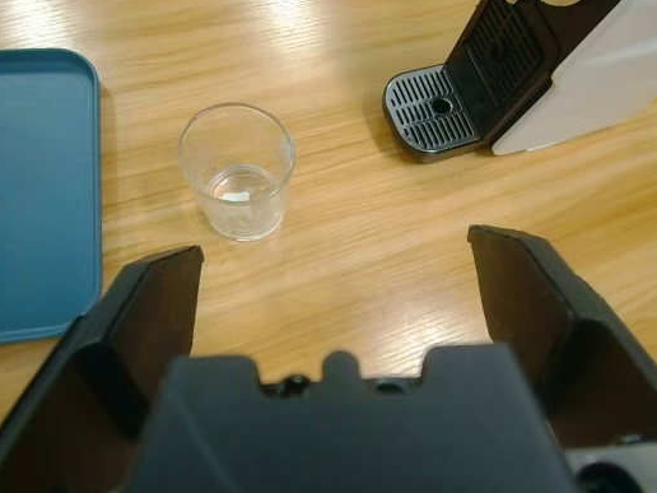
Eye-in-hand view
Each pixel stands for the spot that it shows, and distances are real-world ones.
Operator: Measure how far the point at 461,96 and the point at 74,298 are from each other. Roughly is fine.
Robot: about 36 cm
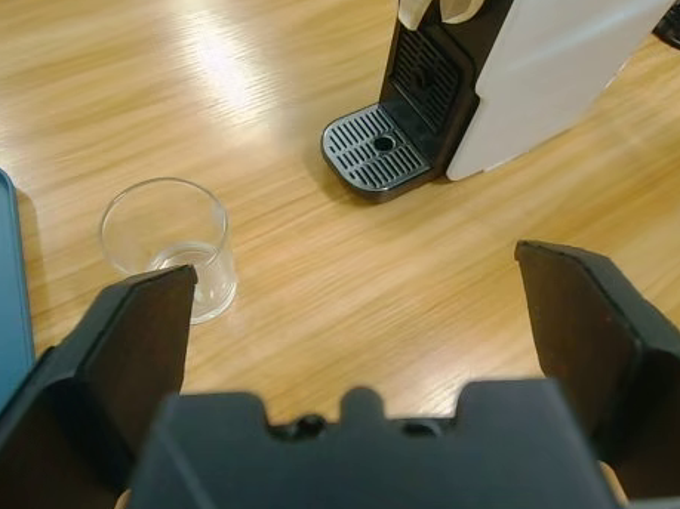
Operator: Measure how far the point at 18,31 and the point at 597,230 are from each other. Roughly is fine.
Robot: about 58 cm
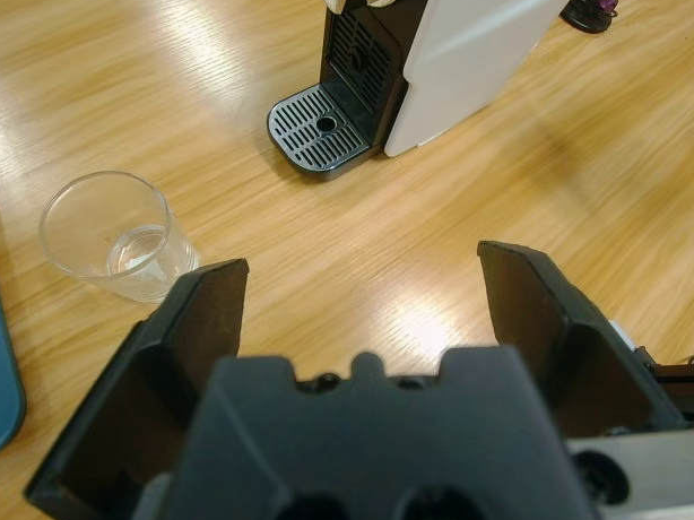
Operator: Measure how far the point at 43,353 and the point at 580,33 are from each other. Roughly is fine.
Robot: about 74 cm
